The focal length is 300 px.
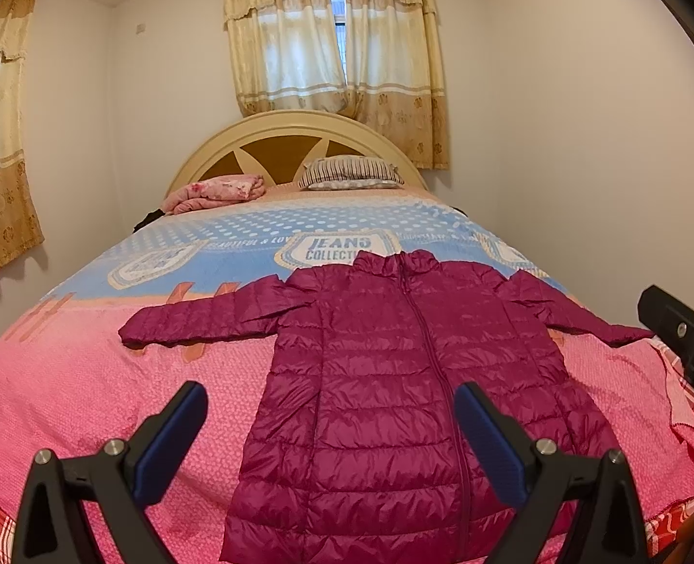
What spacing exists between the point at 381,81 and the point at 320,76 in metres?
0.402

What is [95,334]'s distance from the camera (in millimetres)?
419

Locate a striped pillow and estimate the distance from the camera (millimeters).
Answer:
(349, 173), 1638 millimeters

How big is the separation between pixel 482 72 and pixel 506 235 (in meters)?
1.243

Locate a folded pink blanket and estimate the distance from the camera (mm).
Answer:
[220, 193], 1406 mm

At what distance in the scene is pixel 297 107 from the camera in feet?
5.656

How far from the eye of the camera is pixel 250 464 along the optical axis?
0.776 feet

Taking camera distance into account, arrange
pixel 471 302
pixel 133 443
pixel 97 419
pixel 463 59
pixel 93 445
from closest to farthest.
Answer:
pixel 133 443 → pixel 93 445 → pixel 97 419 → pixel 471 302 → pixel 463 59

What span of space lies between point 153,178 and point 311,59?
1.424 meters

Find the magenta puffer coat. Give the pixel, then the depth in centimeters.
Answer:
(386, 365), 35.2 centimeters

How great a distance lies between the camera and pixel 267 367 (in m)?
0.366

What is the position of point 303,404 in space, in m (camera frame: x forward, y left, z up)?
(0.299, 0.046, -0.131)

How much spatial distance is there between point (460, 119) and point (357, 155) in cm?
81.3

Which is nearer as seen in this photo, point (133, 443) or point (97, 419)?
point (133, 443)

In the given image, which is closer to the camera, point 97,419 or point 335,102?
point 97,419

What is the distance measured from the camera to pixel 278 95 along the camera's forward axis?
168.5 cm

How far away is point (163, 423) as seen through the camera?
7.0 centimetres

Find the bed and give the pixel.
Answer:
(70, 380)

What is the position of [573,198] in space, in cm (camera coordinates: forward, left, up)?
(120.0, -120.9, 45.7)

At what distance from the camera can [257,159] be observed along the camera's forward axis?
180.5cm

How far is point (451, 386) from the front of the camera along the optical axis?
0.318 meters
